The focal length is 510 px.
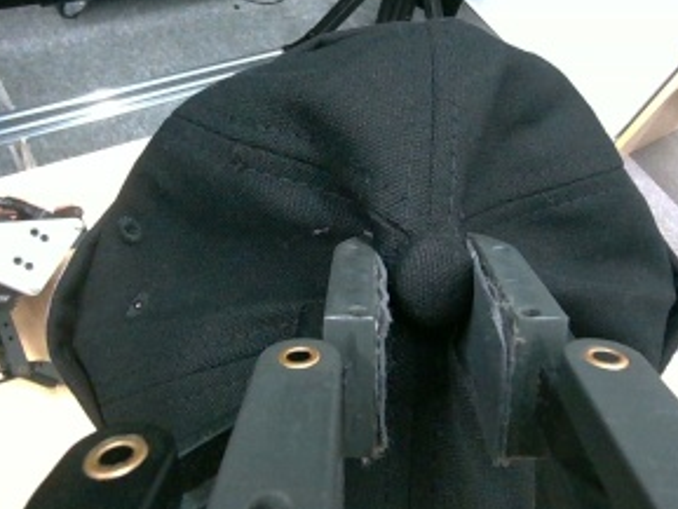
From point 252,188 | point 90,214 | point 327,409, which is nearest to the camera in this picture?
point 327,409

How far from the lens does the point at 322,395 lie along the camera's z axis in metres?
0.064

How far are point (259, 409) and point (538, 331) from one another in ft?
0.133

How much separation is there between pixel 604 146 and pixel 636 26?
4.699 ft

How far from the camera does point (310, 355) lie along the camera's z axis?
0.072 m

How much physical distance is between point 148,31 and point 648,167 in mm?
1597

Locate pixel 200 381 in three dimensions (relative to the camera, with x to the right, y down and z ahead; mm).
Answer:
(-31, 28, 118)

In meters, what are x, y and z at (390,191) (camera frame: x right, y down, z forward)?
(0.011, -0.013, 0.104)

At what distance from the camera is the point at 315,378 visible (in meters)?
0.067

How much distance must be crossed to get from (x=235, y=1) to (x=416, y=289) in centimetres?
179.4

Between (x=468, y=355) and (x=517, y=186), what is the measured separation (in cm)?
5.2

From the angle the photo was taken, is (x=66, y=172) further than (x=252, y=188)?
Yes

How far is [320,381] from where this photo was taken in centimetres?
6.6

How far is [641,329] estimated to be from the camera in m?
0.121

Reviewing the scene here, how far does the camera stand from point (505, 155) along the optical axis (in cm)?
12.8

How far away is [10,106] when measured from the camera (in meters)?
1.299

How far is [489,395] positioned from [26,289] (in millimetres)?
332

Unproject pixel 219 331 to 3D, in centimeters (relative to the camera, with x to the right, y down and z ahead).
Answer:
(-2.8, 1.8, 12.2)

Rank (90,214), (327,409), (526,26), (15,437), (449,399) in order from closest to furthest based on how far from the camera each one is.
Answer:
(327,409) < (449,399) < (15,437) < (90,214) < (526,26)

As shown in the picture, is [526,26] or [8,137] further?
[526,26]

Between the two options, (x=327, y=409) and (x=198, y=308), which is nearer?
(x=327, y=409)

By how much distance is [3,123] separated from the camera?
4.164 feet

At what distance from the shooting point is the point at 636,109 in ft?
4.441
